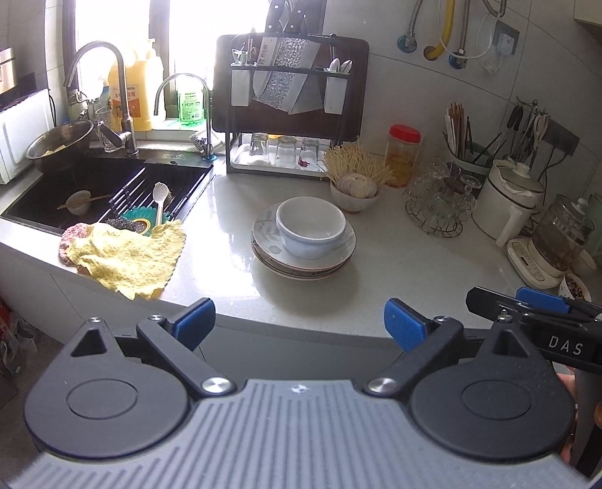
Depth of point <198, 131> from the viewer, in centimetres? Point <198, 131> appears at a camera distance of 86.0 centimetres.
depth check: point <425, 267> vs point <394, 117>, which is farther Comparing point <425, 267> with point <394, 117>, the object at greater depth is point <394, 117>.
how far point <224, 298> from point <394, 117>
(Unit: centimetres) Point <224, 298> and point <394, 117> sit about 68.9 centimetres from each other.
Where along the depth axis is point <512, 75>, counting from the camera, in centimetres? The camera is separated from point <512, 75> by 59.3 centimetres.
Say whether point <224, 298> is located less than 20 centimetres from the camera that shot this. no
